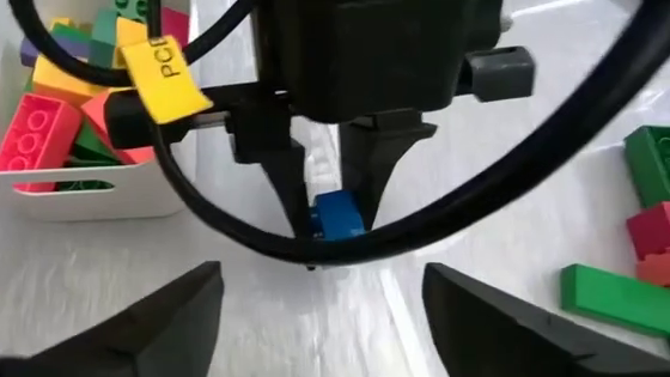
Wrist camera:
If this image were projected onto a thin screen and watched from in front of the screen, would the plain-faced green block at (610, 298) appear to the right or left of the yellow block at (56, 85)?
right

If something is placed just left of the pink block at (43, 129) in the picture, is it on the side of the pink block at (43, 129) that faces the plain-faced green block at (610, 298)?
no

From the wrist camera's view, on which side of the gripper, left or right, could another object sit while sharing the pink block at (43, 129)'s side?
left

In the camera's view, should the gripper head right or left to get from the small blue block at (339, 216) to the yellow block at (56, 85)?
left

